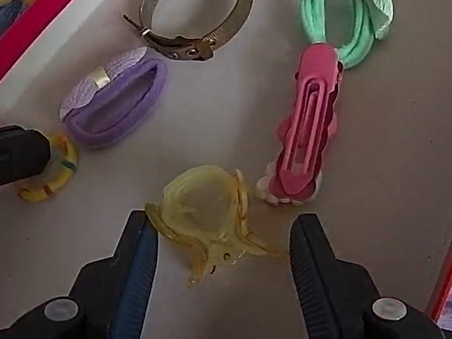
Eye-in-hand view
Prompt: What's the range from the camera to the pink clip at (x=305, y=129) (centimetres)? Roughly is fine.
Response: Around 15 cm.

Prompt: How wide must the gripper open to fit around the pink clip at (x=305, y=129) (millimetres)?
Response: About 17 mm, judging by the image.

